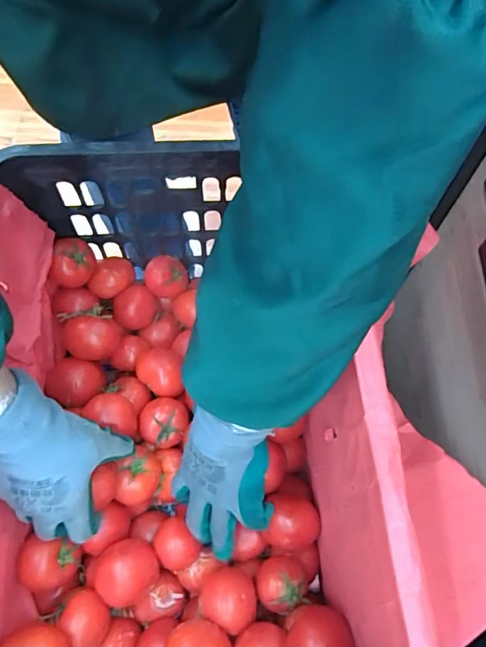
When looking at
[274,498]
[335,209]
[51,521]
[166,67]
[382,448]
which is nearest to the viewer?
[335,209]

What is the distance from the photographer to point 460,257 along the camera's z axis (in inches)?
17.74

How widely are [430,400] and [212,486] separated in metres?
0.258

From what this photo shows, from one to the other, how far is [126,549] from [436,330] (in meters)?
0.390

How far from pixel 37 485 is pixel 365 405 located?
10.40 inches

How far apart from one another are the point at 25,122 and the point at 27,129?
16 mm

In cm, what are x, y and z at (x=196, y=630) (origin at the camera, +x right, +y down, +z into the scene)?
(-4.1, 26.9, 40.3)

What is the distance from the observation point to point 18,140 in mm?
1158

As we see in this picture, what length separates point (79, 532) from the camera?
0.394m

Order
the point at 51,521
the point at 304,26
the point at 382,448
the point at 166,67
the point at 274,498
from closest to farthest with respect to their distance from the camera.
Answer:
the point at 304,26
the point at 382,448
the point at 51,521
the point at 274,498
the point at 166,67

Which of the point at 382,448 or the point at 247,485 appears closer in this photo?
the point at 382,448

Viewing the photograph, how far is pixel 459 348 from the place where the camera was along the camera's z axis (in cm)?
44.7

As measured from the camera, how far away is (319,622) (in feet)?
1.237

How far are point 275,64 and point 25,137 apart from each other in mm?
1187

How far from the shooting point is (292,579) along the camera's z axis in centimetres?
43.5

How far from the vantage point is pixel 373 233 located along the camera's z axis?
22.2cm

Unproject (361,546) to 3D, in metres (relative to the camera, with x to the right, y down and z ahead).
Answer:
(0.089, 0.167, 0.345)

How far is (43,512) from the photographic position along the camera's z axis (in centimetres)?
38.0

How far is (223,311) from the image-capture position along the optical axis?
0.291m

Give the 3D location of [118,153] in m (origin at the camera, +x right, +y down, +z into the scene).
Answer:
(-0.122, -0.167, 0.451)

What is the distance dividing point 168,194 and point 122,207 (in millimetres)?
53

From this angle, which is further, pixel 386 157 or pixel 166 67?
pixel 166 67

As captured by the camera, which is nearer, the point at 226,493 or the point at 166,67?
the point at 226,493
